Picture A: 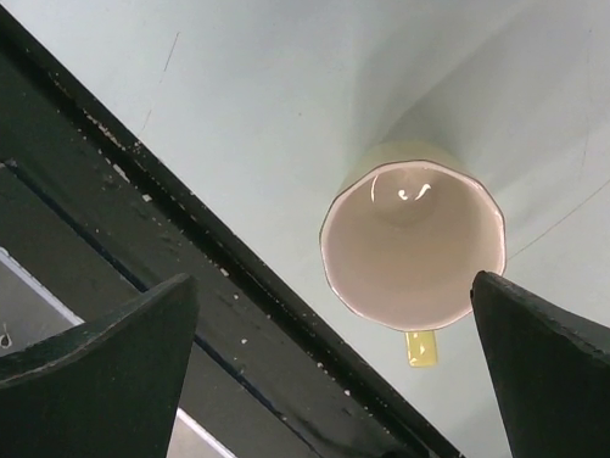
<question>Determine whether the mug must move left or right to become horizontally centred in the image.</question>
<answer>left</answer>
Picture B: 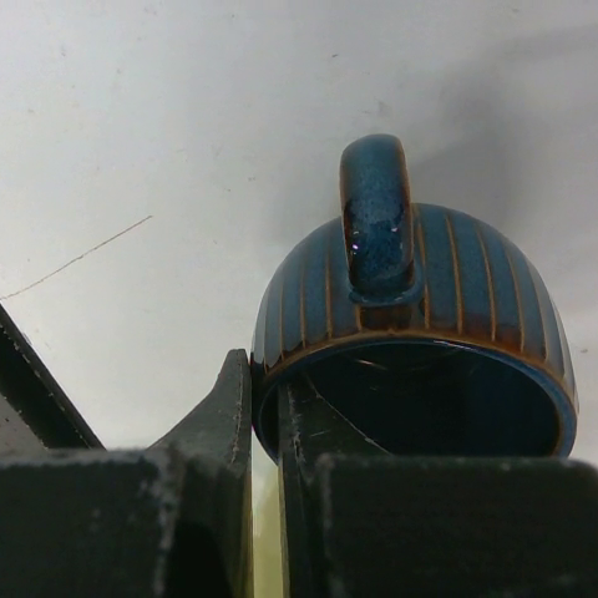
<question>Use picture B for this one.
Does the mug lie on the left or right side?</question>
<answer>right</answer>
